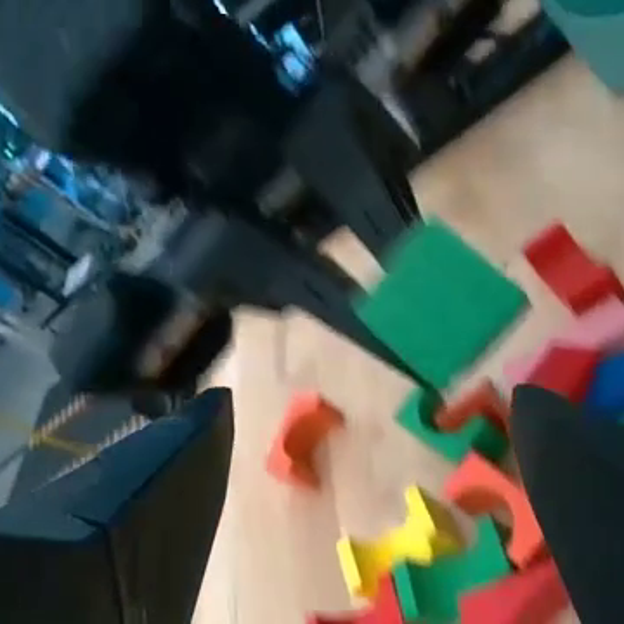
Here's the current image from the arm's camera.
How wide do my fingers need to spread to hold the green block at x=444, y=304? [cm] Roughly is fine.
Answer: 3 centimeters
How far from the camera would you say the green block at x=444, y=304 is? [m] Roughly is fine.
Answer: 0.13 meters
